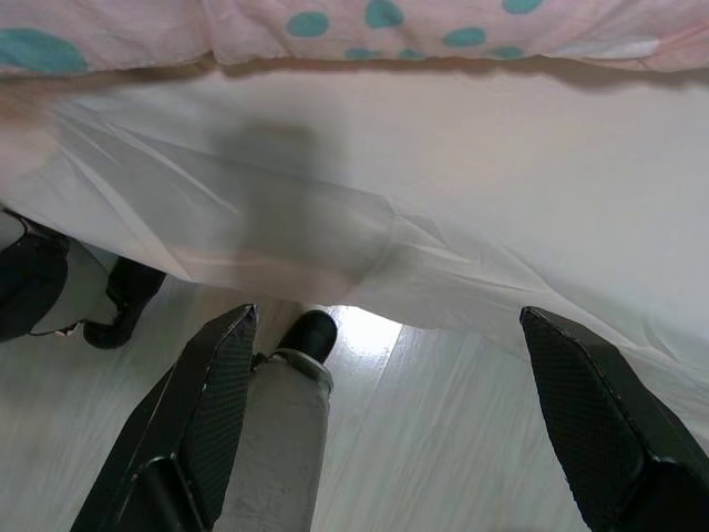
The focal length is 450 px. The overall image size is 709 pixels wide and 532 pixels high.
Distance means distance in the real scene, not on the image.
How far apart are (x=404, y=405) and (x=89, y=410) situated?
479mm

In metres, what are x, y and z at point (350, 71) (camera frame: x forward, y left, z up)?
(0.216, 0.001, 0.091)

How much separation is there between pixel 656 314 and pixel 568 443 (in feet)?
0.687

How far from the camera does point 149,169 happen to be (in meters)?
0.270

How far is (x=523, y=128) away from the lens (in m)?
0.227

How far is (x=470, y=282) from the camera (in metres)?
0.256

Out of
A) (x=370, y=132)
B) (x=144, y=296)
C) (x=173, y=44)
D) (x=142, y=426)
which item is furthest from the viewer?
(x=144, y=296)

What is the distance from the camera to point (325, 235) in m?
0.263

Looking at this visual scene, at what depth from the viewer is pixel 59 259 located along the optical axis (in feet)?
1.274

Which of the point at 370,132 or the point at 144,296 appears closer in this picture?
the point at 370,132

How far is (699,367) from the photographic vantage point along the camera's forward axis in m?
0.271

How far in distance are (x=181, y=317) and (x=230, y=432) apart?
2.106 ft

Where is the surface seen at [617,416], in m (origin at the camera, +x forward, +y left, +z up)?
(0.072, -0.042, -0.025)

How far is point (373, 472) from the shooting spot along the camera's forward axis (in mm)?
699

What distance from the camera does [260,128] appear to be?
222 millimetres

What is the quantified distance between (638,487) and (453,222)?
17.6cm

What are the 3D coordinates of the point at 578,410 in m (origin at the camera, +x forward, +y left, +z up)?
(0.083, -0.042, -0.028)

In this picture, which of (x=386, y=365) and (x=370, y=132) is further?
(x=386, y=365)

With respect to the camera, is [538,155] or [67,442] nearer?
[538,155]

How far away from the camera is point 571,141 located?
23.0 centimetres

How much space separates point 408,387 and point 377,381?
0.049 m

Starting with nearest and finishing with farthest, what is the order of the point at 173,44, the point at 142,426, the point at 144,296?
the point at 142,426
the point at 173,44
the point at 144,296

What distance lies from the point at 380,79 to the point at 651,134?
0.148 metres
